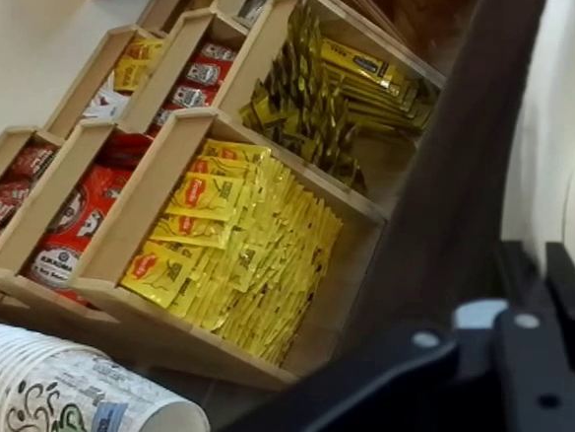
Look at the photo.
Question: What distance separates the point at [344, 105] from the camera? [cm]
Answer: Approx. 66.1 cm

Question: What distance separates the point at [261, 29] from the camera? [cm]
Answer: Approx. 66.9 cm

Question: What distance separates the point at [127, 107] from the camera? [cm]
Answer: Approx. 72.6 cm

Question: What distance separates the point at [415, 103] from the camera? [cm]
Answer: Approx. 68.2 cm

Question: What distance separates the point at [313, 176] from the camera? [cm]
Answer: Approx. 60.2 cm

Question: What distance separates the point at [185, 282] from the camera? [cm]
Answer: Approx. 53.5 cm

